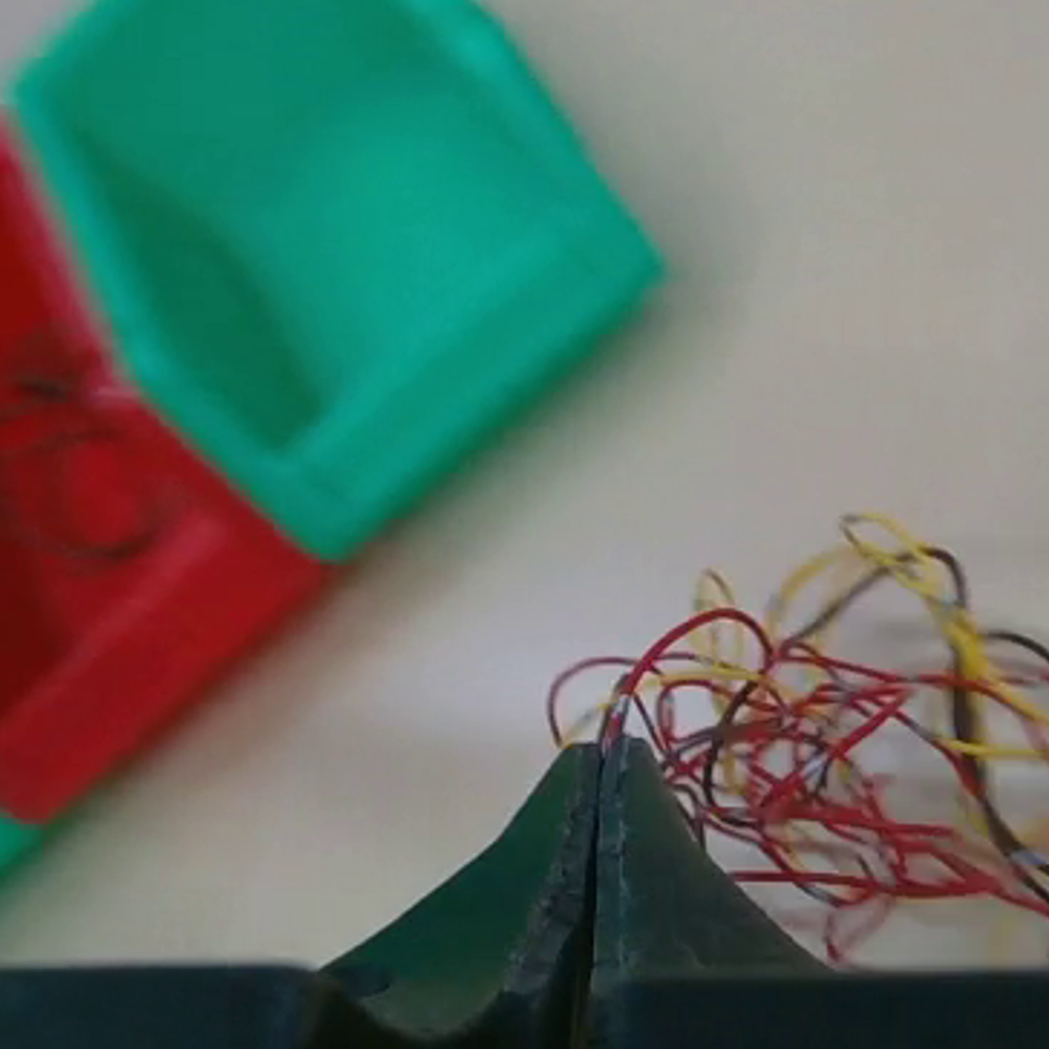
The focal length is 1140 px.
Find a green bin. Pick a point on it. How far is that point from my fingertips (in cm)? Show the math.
Where the fingertips would meet: pixel (607, 768), depth ≈ 14.9 cm
Green bin: pixel (332, 208), depth ≈ 39.1 cm
Ahead = object depth - fingertip depth = 39.1 - 14.9 = 24.2 cm
Right of the fingertips ≈ -10.3 cm
Down from the fingertips ≈ -16.1 cm
Straight-line distance = √(ahead² + right² + down²) = √(24.2² + (-10.3)² + (-16.1)²) = 30.8 cm
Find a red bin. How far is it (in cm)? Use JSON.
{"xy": [38, 574], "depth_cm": 38.3}
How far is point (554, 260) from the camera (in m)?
0.285
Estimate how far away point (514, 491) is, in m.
0.326
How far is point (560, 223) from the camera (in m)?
0.282
